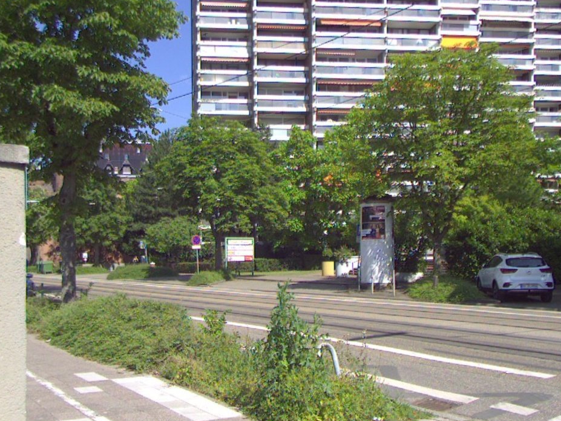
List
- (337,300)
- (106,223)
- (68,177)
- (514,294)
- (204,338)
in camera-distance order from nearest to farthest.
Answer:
(204,338)
(68,177)
(337,300)
(514,294)
(106,223)

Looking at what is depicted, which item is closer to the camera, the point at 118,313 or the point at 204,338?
the point at 204,338

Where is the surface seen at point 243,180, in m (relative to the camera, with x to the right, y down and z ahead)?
(-2.41, -1.84, 38.12)

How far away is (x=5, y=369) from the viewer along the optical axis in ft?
24.8

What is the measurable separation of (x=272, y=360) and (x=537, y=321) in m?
9.43

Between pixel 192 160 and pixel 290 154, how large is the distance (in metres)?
12.7

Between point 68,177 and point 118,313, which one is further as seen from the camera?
point 68,177

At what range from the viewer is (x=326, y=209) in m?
49.5

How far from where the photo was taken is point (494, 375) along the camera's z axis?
803 centimetres

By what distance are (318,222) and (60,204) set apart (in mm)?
35771

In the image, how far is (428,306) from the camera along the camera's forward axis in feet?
57.4

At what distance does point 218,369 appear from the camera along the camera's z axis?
7.30 m

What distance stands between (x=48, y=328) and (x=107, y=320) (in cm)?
210

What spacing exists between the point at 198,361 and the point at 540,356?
526 cm

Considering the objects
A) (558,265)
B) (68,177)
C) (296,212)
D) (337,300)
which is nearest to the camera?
(68,177)

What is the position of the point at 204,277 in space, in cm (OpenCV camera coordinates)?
(-474, 391, 3628)

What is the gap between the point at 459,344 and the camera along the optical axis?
10.3 meters

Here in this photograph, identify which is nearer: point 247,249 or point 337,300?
point 337,300

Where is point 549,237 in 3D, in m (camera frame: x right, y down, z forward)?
(11.50, 1.17, 26.65)

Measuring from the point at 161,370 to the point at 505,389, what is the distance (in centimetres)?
436

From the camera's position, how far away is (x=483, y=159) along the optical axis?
24.0 meters

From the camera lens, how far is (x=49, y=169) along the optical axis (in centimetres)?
1410

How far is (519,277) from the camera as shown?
20.5 meters
